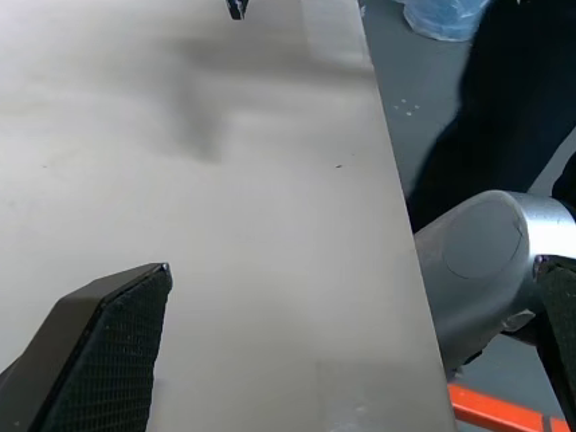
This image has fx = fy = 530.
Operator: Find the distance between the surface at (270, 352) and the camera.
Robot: 12.7 cm.
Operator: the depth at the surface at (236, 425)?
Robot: 11.4 cm.
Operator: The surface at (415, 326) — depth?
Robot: 13.2 cm.
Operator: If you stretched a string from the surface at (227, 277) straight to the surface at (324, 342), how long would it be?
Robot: 3.2 cm.
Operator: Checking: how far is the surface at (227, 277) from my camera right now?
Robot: 14.1 cm.
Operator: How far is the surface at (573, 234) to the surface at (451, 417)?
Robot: 24.3 cm.
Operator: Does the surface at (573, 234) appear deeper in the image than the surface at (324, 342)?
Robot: Yes.
